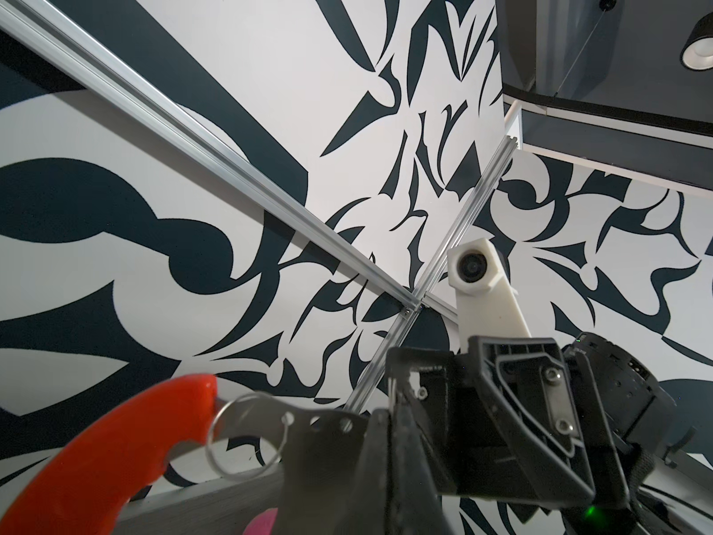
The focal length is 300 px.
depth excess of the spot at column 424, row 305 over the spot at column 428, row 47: 33 cm
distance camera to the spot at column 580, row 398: 15 cm
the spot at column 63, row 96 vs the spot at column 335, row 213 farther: the spot at column 335, row 213
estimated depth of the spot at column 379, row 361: 80 cm
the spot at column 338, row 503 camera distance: 11 cm
